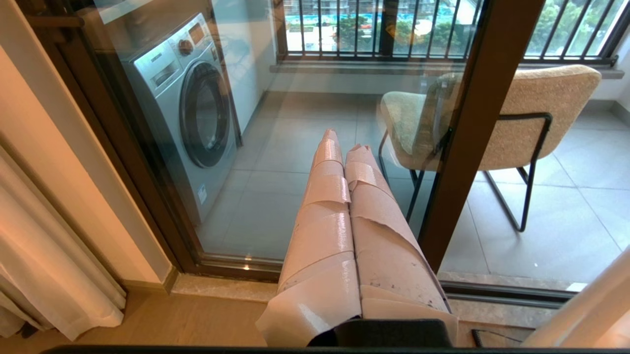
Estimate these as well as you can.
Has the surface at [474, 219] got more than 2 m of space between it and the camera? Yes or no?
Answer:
no
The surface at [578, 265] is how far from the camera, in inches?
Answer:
51 in
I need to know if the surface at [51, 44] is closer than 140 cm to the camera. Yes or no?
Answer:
yes
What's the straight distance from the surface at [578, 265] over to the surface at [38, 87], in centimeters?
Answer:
188 cm
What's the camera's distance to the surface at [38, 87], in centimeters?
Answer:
69 cm
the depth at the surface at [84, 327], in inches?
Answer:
46 in
